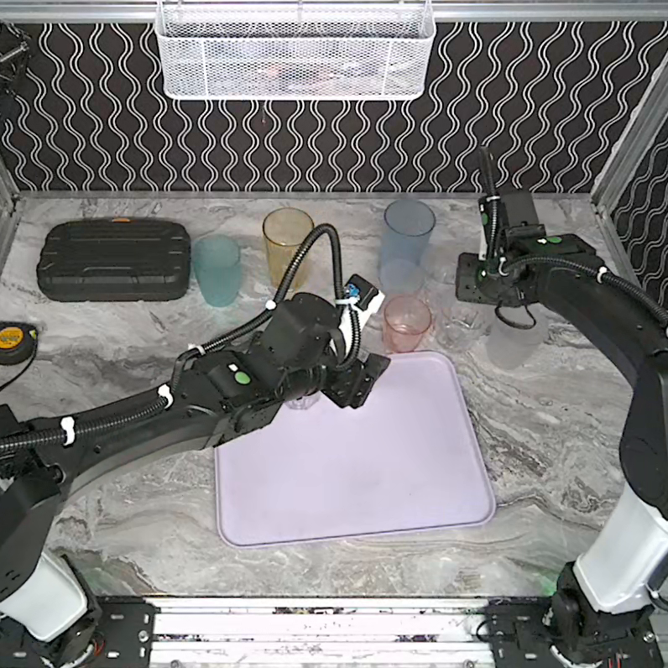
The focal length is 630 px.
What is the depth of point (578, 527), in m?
0.847
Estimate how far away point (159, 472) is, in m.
0.890
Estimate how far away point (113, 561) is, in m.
0.818
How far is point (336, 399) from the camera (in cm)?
73.3
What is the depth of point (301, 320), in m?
0.612
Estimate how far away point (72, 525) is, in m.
0.846
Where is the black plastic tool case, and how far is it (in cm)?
(82, 260), 104.0 cm
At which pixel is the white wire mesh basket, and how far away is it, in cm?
(319, 57), 62.2 cm
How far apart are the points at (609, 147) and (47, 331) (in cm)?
106.8
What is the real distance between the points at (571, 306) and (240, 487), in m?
0.507
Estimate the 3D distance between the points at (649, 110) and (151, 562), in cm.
106.7
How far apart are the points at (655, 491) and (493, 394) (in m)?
0.461
